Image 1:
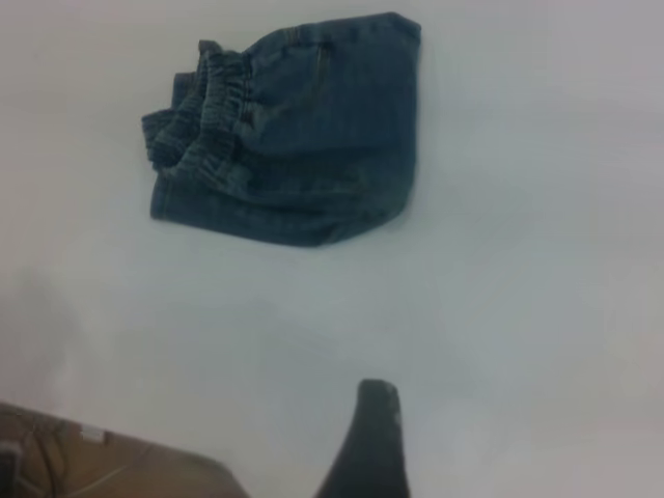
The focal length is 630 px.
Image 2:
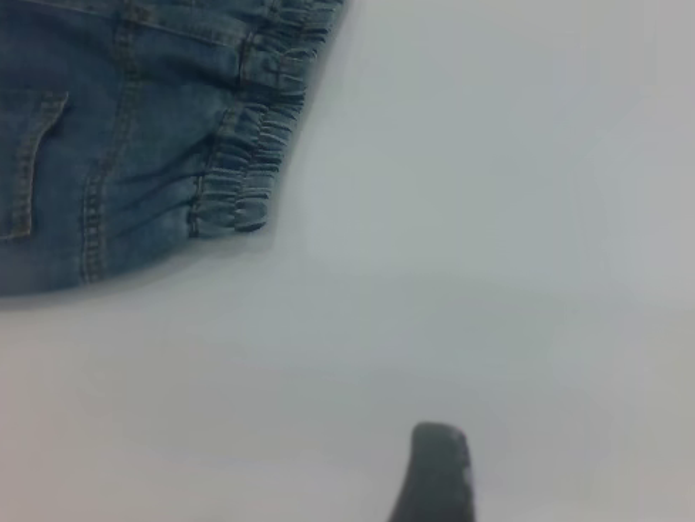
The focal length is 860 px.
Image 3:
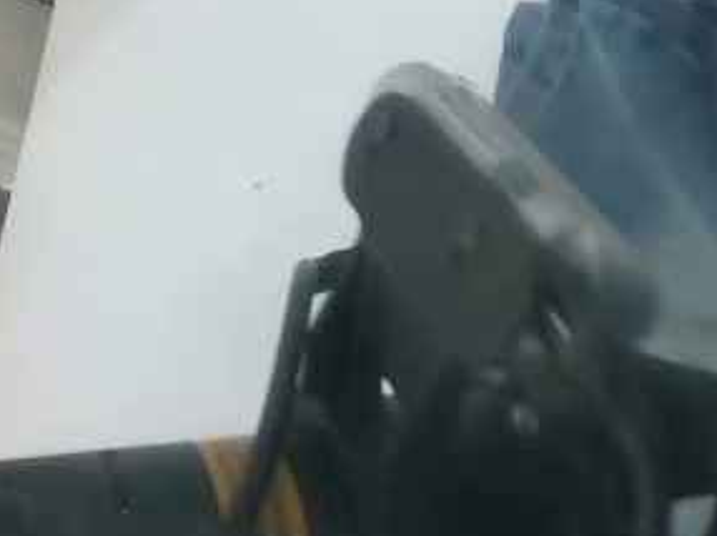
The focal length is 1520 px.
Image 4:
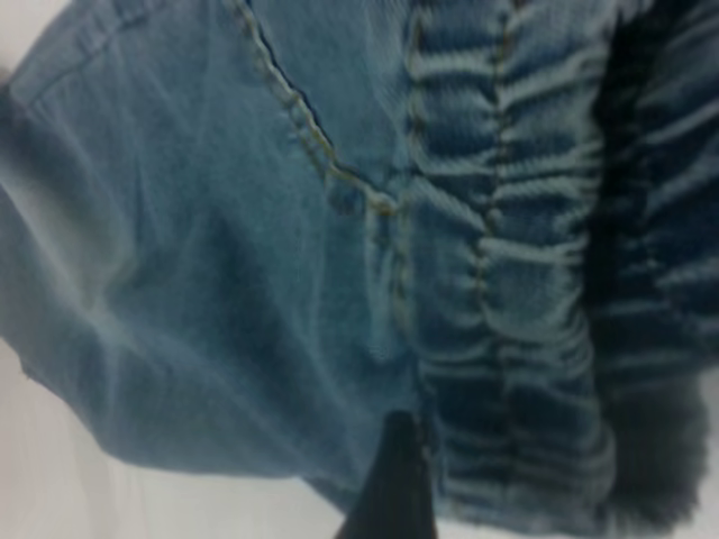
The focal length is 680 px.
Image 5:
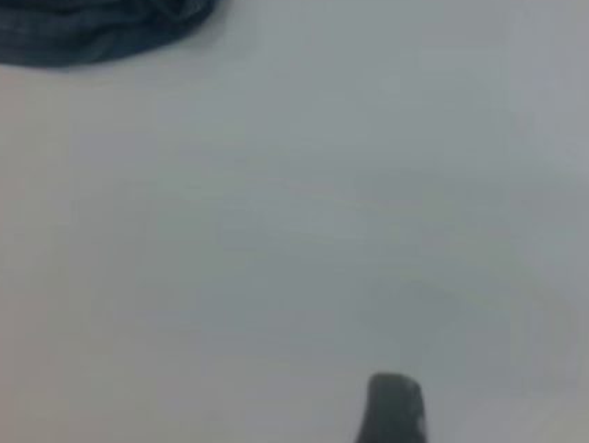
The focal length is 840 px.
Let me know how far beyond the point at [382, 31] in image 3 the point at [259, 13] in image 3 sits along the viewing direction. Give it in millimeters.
Just about 103 millimetres.
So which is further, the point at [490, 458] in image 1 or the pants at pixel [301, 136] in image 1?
The pants at pixel [301, 136] in image 1.
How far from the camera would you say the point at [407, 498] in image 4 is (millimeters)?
It's about 95 millimetres away.
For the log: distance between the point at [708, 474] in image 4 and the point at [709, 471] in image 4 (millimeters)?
approx 1 millimetre
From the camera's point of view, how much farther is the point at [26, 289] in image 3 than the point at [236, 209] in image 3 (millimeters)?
Around 235 millimetres, I think.
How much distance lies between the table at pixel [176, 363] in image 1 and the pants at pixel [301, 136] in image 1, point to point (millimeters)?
That's roughly 248 millimetres.
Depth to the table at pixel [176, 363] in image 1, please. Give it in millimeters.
Depth: 601 millimetres.
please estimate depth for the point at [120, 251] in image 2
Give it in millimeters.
I'd say 468 millimetres.
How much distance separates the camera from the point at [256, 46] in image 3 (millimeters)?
722 millimetres, roughly.
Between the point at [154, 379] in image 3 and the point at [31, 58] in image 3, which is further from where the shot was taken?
The point at [31, 58] in image 3 is the farther one.
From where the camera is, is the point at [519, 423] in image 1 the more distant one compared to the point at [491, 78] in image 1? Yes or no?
No.
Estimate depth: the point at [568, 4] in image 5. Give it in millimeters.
The camera is 522 millimetres from the point at [568, 4] in image 5.
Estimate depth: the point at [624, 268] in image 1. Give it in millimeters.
Close to 545 millimetres.
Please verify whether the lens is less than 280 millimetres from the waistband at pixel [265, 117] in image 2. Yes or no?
No.
